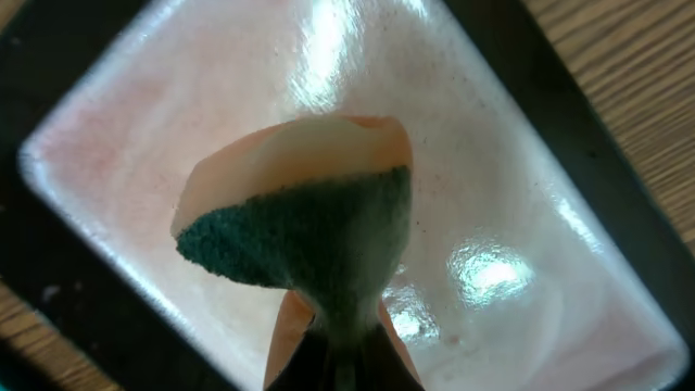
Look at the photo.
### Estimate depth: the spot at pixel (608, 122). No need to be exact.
13cm

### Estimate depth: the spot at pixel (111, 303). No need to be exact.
15cm

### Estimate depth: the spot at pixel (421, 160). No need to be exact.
14cm

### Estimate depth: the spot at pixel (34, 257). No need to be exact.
14cm

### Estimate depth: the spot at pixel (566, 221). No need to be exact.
14cm

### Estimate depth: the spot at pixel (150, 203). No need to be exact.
15cm

